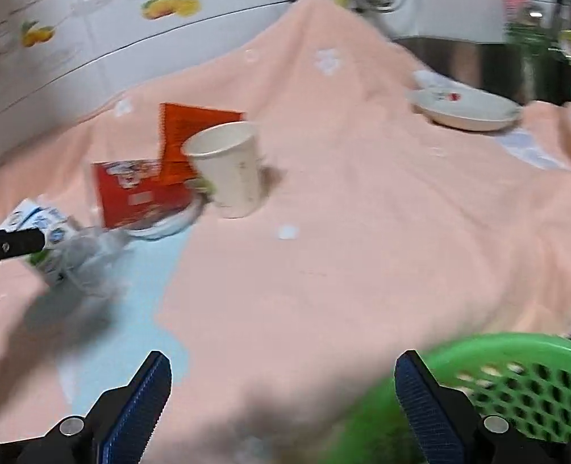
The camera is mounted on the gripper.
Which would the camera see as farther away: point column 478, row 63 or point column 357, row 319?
Point column 478, row 63 is farther.
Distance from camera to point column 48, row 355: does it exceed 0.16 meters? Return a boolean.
true
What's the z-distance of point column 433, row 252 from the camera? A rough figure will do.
Depth: 0.26 meters.
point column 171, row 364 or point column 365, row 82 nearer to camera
Point column 171, row 364, it seems.
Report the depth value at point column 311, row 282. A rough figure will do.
Maybe 0.26 meters.
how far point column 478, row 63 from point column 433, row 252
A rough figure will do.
0.50 meters
